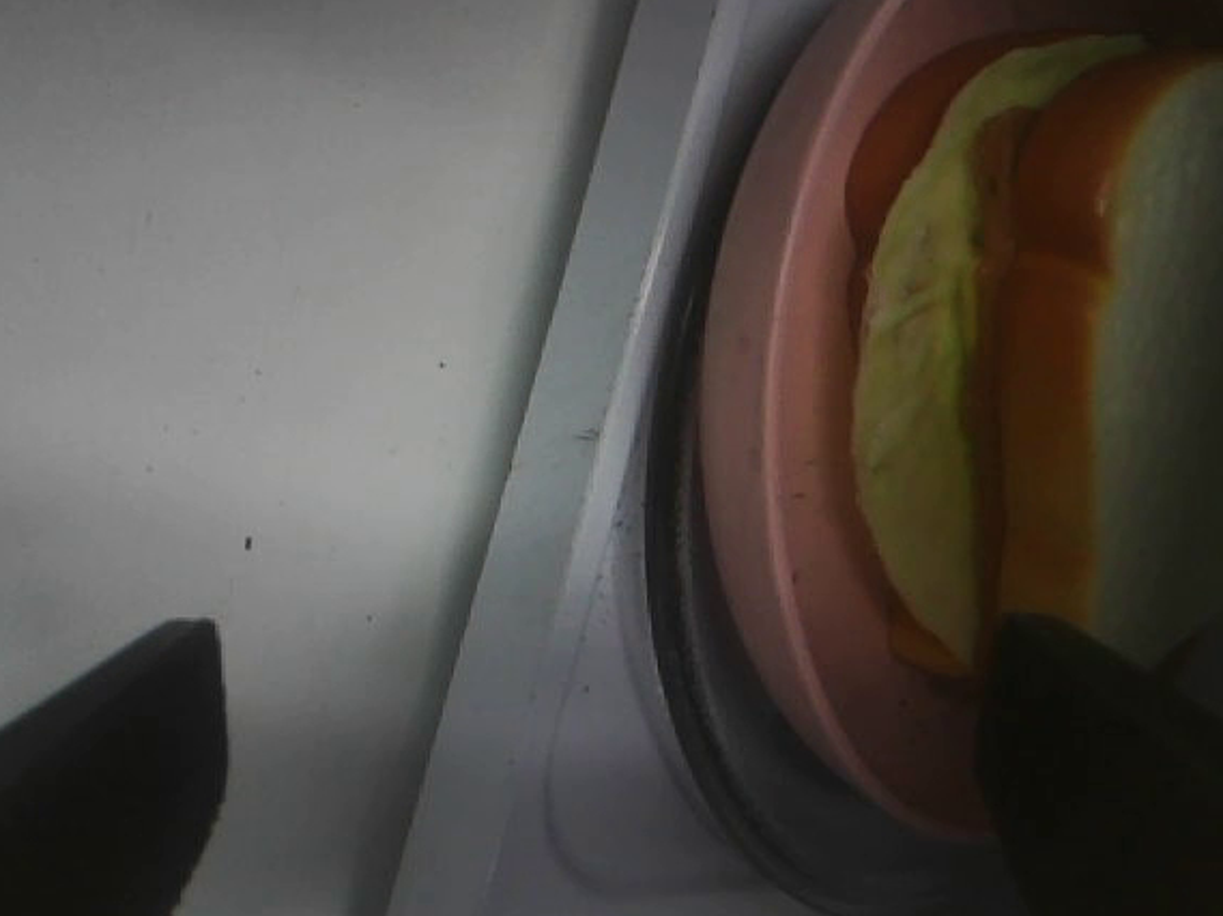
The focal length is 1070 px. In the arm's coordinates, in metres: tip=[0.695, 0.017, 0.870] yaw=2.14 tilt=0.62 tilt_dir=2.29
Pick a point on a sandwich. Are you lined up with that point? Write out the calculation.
Sandwich: pixel (1123, 330)
Going straight down, the gripper lands at: (241, 433)
Error right in the image ≈ 0.146 m
Error up in the image ≈ 0.022 m
Image right, in the arm's axes = (cos(yaw), sin(yaw)) = (cos(2.14), sin(2.14)) = (-0.539, 0.842)
Image up, in the arm's axes = (-sin(yaw), cos(yaw)) = (-0.842, -0.539)
Move = error right × image right + error up × image up = 0.146 × (-0.539, 0.842) + 0.022 × (-0.842, -0.539) = (-0.097, 0.111) m
Goal = tip + move = (0.695, 0.017) + (-0.097, 0.111) = (0.598, 0.128) m
Length of the move = √((-0.097)² + 0.111²) = 0.147 m
Lined up (within 0.02 m)? 0.147 ≥ 0.02, so no
